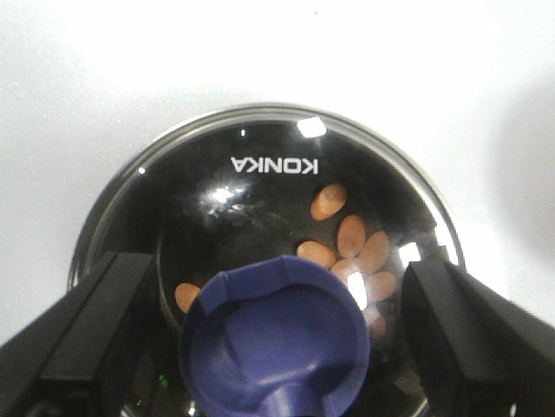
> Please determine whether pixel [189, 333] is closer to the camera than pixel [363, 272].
yes
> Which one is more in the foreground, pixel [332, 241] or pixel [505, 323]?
pixel [505, 323]
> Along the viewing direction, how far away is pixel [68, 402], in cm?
approx. 7.0 centimetres
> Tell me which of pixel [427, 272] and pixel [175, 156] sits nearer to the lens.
pixel [427, 272]
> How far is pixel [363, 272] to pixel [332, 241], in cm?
approx. 2.7 centimetres
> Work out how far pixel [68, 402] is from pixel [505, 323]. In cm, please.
approx. 7.7 centimetres
